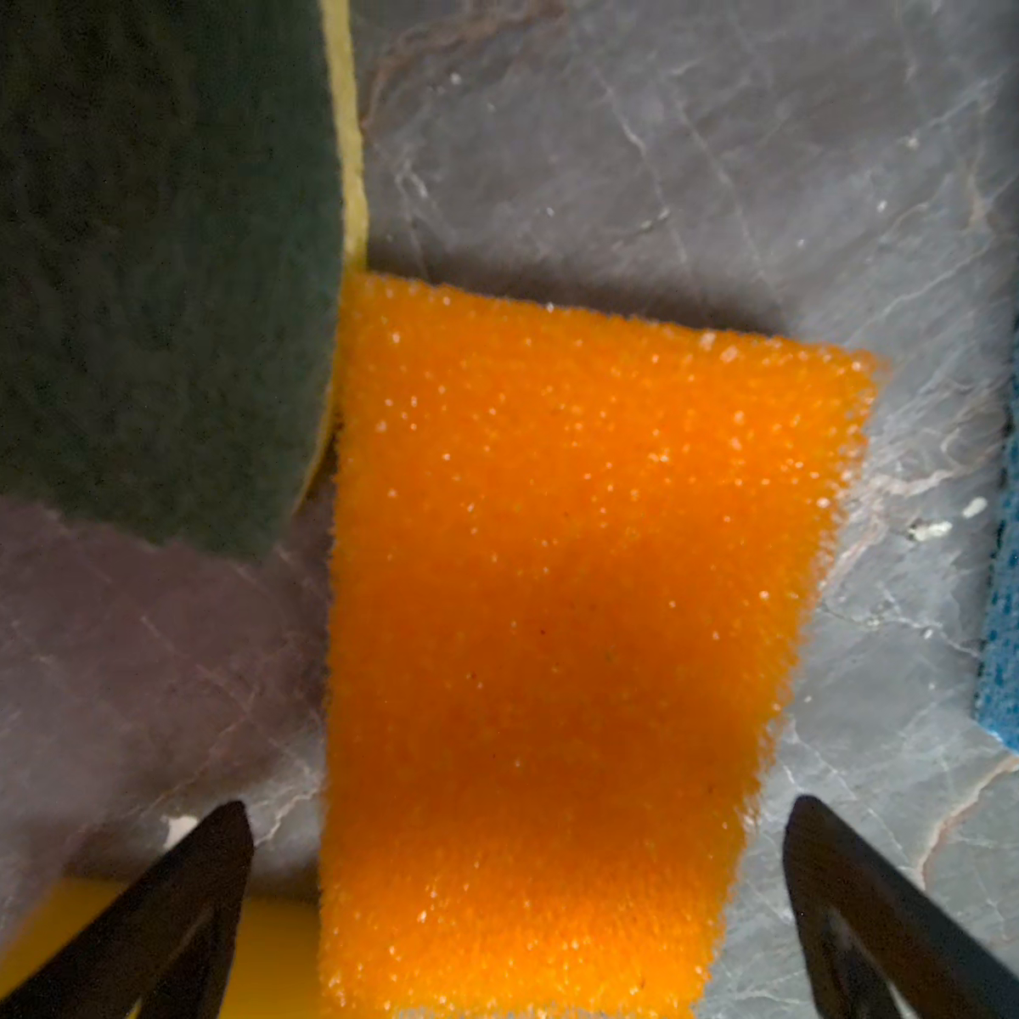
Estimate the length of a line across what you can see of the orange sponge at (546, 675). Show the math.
True size: about 6.9 cm
Opposite edges: (330, 642), (782, 713)
Size in the image = sqrt((782 - 330)^2 + (713 - 642)^2) = 458 px
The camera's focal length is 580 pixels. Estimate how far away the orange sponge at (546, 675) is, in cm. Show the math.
Depth = focal length * true size / size in the image = 580 * 6.9 / 458 = 8.7 cm
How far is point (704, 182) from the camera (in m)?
0.085
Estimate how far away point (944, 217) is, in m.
0.088
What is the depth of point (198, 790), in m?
0.110
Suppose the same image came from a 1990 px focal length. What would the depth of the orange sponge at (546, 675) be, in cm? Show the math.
Depth = focal length * true size / size in the image = 1990 * 6.9 / 458 = 30.0 cm
